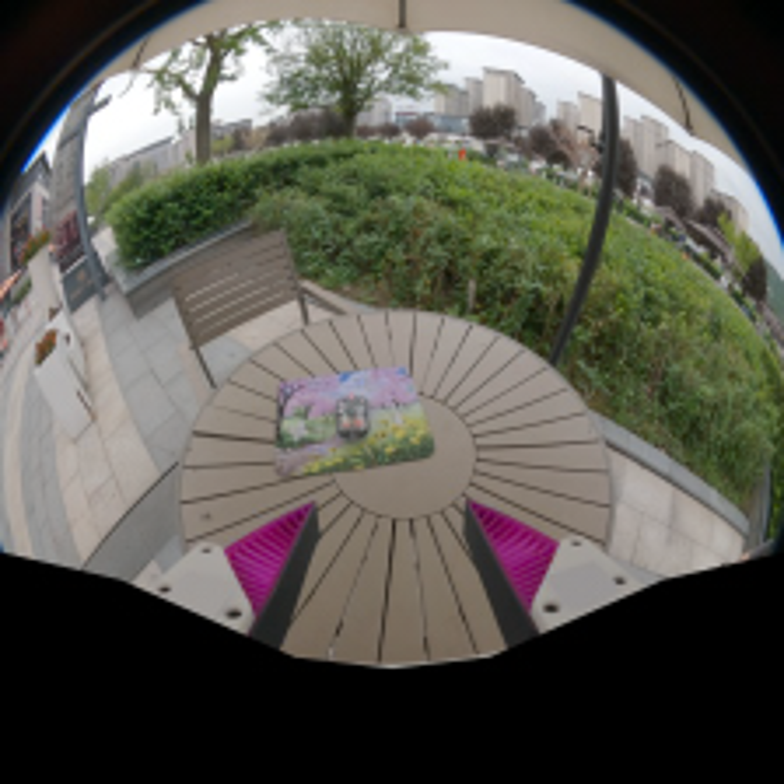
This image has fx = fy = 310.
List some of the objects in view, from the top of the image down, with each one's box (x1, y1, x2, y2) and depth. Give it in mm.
1. brown slatted chair: [172, 228, 343, 388], 1013 mm
2. colorful floral placemat: [276, 368, 434, 476], 560 mm
3. small metallic object: [336, 396, 371, 441], 542 mm

